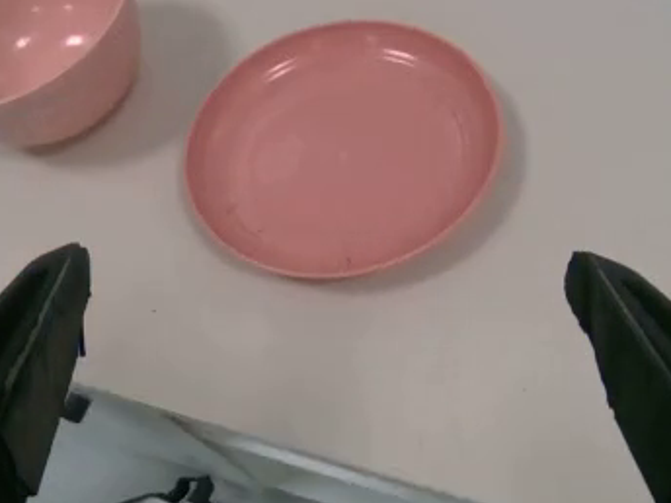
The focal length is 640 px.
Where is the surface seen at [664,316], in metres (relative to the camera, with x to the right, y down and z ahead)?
(0.052, 0.010, 0.104)

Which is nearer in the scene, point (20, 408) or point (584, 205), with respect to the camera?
point (20, 408)

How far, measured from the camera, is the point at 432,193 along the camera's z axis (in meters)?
0.355

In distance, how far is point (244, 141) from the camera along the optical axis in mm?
383

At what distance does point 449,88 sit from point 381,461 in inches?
8.36

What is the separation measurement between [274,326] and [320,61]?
6.82 inches

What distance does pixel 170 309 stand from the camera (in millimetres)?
338

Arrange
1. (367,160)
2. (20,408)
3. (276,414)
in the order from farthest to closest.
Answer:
(367,160)
(276,414)
(20,408)

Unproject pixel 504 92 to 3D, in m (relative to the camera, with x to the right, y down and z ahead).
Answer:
(0.099, -0.094, 0.392)

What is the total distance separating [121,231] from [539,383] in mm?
242

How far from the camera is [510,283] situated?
1.070ft

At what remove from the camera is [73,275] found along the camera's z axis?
0.112m

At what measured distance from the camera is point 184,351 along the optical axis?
32.4cm

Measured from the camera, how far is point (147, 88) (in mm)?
427

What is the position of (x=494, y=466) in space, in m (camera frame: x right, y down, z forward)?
(0.069, 0.095, 0.282)

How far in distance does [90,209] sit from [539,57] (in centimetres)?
28.8

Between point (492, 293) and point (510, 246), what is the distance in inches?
1.15

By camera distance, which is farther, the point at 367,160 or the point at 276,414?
the point at 367,160

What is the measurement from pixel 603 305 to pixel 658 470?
2.9 centimetres

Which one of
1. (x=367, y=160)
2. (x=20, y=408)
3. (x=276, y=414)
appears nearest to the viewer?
(x=20, y=408)

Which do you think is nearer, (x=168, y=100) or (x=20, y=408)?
(x=20, y=408)

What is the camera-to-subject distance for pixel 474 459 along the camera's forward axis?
0.285 metres

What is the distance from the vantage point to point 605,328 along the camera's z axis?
0.373 ft
